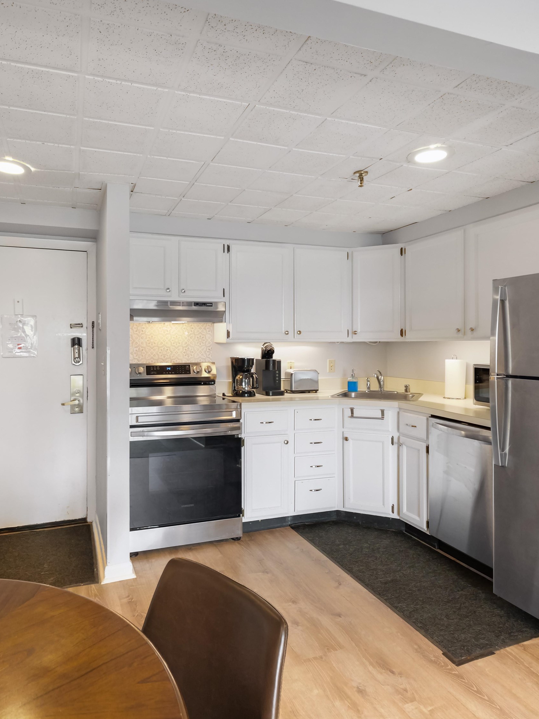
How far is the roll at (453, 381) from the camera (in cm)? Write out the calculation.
Endpoints: (455, 358), (454, 398)
Physical size: about 29.1 cm
Size in pixels = sqrt((455 - 454)^2 + (398 - 358)^2) = 40 px
Focal length: about 450 px
Depth = focal length * physical size / size in pixels = 450 * 29.1 / 40 = 327.4 cm
